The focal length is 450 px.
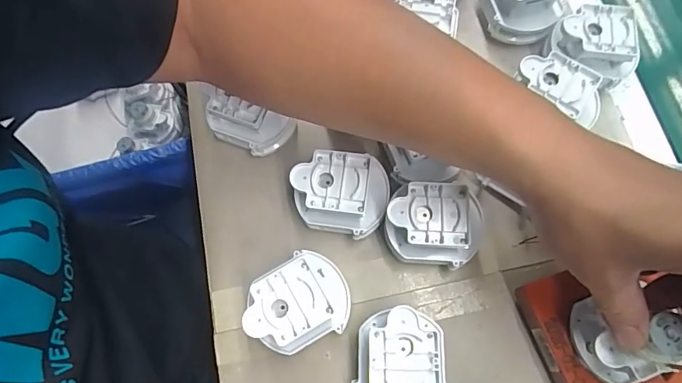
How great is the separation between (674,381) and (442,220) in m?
0.179

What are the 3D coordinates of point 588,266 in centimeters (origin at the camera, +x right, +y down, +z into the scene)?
(12.6, 3.8, 22.9)

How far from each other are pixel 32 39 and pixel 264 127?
0.533 feet

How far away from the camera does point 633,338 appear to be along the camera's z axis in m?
0.253

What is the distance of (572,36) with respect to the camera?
1.149ft

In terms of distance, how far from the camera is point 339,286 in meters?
0.319

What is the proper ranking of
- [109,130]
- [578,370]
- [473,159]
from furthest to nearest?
[109,130] → [578,370] → [473,159]

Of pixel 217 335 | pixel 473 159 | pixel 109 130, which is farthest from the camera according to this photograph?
pixel 109 130

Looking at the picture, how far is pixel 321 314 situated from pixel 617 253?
6.78 inches

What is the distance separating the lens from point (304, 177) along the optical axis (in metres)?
0.321

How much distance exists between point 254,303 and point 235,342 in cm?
5.7

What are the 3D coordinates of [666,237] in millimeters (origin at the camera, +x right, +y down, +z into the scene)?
(150, 21, 207)

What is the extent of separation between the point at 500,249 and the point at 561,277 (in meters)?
0.048

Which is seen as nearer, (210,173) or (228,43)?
(228,43)

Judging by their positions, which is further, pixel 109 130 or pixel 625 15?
pixel 109 130

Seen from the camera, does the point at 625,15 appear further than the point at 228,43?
Yes

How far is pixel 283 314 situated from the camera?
0.294 metres

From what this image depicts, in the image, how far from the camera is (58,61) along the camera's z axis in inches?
9.11

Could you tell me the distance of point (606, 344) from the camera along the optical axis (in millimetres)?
274

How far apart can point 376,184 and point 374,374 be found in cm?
13.4

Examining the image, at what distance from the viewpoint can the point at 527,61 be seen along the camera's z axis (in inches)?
13.53

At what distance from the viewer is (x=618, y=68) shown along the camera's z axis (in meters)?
0.362

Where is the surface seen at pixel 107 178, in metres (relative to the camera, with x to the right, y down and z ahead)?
(-0.303, -0.017, 0.582)
